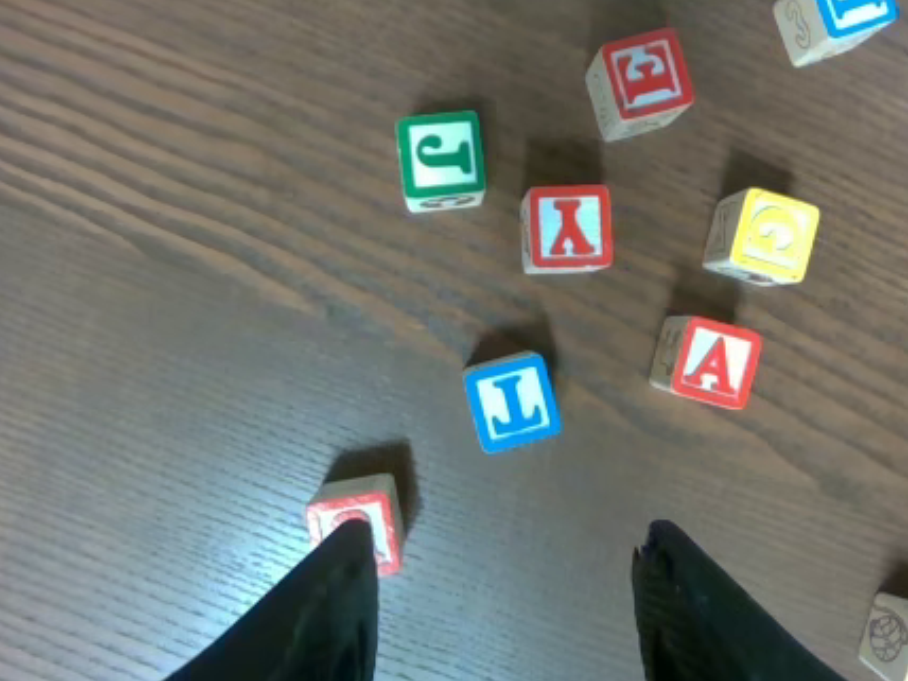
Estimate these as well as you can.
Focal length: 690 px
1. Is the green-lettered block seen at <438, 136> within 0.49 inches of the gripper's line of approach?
no
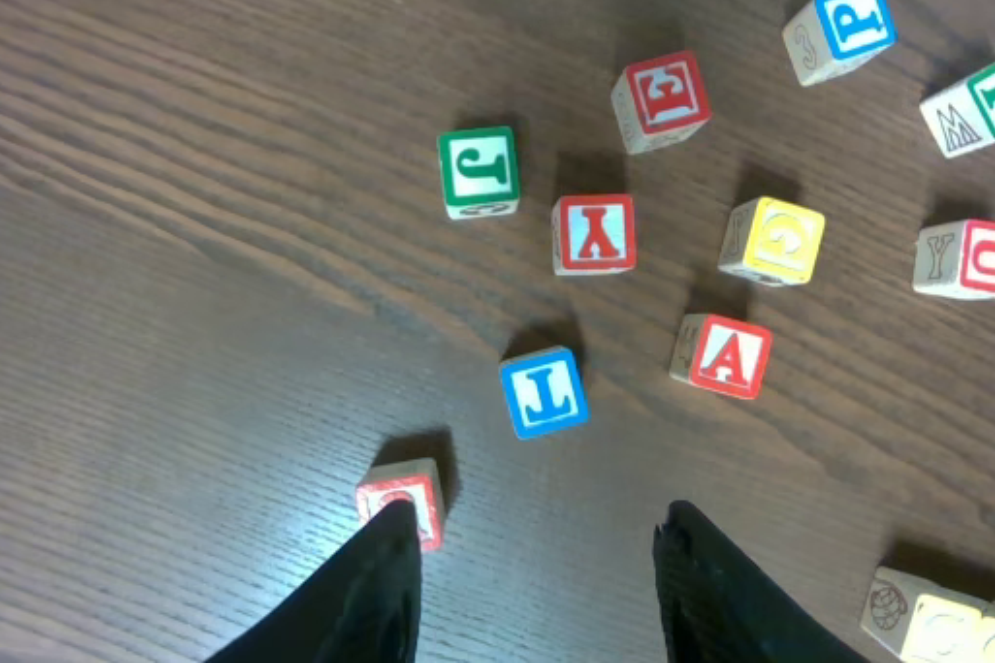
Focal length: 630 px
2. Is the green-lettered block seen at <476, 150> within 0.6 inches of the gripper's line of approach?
no
